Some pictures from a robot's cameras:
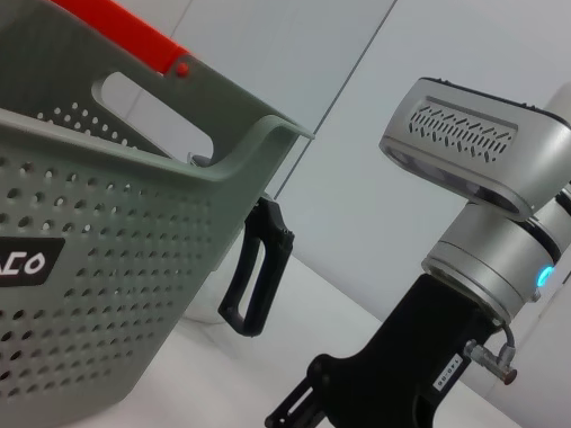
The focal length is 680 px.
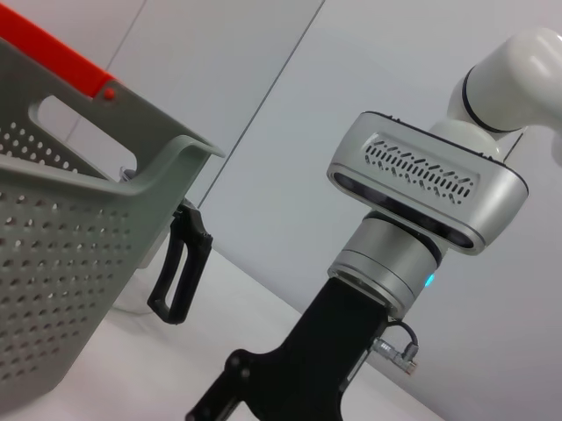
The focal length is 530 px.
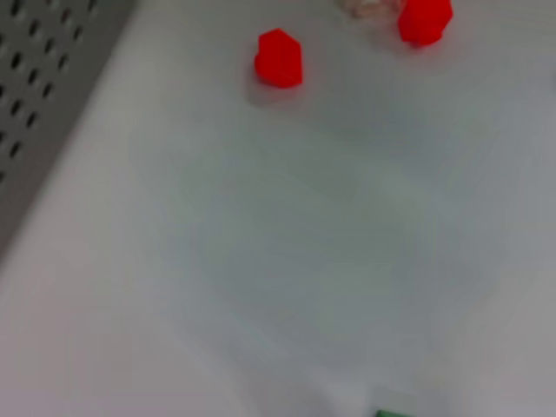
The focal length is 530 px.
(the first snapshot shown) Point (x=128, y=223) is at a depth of 29.1 cm.
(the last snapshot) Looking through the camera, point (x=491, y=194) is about 19.6 cm away.
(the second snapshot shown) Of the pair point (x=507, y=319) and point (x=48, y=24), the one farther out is point (x=507, y=319).
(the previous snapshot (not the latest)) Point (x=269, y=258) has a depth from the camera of 92.4 cm.
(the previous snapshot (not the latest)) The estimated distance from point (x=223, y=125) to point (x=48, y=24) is 37.7 cm.
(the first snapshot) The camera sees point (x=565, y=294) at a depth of 85.3 cm.
